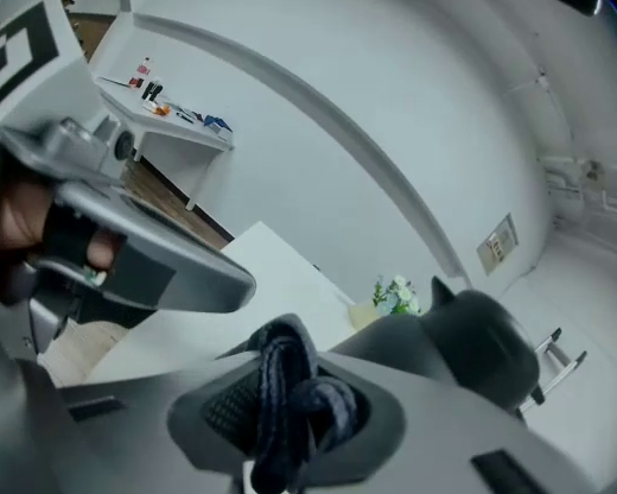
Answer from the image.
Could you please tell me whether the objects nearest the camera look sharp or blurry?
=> The objects nearest the camera look somewhat blurry.
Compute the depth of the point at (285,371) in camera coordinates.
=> approximately 0.07 m
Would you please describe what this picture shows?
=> A tilted wide-angle view shows a grey gripper held by a hand, with dark bundled material between its parts, in a white-walled room with a white table, some flowers and a desk holding small items.
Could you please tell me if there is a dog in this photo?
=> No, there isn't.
